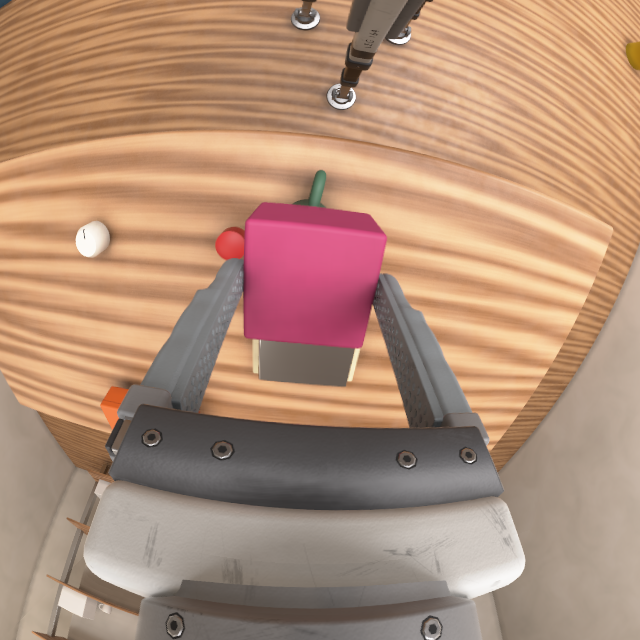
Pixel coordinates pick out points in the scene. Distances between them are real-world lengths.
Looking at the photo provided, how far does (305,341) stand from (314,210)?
0.075 meters

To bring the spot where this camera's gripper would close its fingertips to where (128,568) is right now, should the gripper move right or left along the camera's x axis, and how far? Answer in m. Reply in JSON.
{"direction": "left", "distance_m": 0.024}

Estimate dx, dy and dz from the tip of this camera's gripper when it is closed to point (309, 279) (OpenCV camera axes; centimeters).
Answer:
(0.0, 0.2, -1.1)

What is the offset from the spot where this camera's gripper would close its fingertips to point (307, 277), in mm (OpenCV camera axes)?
(-1, 1, -12)

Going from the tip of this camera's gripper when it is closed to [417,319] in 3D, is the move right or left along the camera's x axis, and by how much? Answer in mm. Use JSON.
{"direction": "right", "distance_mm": 47}

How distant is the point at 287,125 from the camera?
0.914m

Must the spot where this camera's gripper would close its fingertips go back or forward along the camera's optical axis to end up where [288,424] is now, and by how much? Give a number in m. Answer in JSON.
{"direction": "back", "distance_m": 0.104}

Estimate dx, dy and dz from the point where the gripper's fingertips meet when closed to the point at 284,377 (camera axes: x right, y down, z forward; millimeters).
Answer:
(-45, 104, 271)

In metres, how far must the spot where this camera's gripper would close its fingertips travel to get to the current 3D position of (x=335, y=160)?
0.206

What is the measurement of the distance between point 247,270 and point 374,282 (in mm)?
65

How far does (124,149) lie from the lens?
280mm

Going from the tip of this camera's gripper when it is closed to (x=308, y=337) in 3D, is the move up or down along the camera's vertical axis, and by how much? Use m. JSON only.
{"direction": "down", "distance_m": 0.032}

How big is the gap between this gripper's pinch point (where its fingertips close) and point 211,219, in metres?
0.231

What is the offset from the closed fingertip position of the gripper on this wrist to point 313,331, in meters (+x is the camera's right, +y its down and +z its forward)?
(0.002, 0.028, 0.006)

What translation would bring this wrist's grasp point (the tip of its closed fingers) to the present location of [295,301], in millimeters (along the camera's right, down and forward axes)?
(-7, 12, -5)

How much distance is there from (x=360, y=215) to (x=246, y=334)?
96 mm

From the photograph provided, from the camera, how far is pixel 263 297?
0.160m

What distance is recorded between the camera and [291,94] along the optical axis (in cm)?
85.3

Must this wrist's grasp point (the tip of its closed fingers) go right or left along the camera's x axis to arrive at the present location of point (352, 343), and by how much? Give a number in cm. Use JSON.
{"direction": "right", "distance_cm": 2.4}

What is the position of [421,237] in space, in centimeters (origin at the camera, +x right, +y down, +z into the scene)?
(12.3, -10.0, 35.4)
